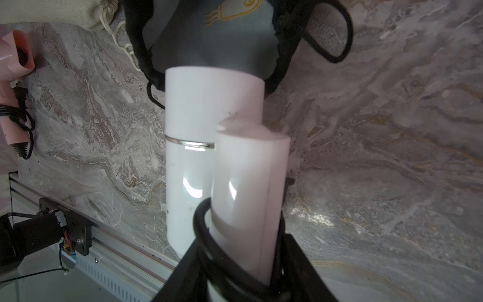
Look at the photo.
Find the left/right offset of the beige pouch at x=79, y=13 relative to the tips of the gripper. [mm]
It's 222 mm left.
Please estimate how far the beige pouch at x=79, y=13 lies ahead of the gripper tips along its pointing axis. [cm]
21.6 cm forward.
